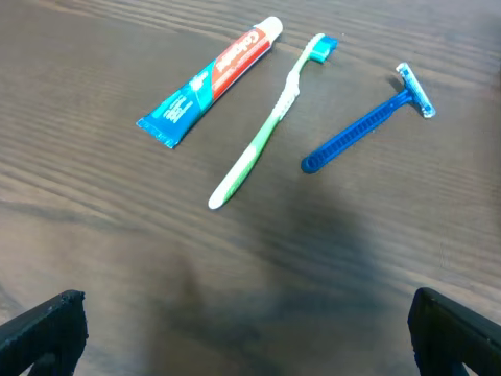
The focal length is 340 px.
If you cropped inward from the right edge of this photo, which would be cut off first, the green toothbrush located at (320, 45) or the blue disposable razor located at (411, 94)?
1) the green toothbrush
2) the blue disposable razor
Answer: 2
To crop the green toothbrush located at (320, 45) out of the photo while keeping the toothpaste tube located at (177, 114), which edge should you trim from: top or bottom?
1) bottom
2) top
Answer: 2
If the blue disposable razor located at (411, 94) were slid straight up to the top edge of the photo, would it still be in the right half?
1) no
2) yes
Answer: 2
